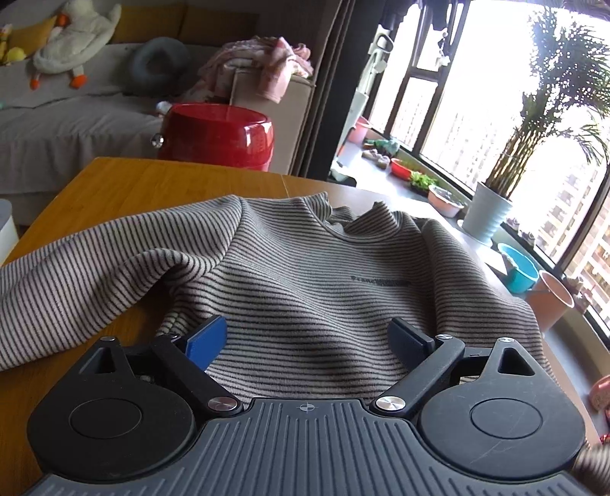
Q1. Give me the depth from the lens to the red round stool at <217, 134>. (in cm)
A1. roughly 48 centimetres

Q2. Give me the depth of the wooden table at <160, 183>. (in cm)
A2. roughly 29 centimetres

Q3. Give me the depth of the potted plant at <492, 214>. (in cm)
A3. roughly 159 centimetres

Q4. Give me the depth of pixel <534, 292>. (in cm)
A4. roughly 117 centimetres

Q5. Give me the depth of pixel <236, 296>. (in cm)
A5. roughly 16 centimetres

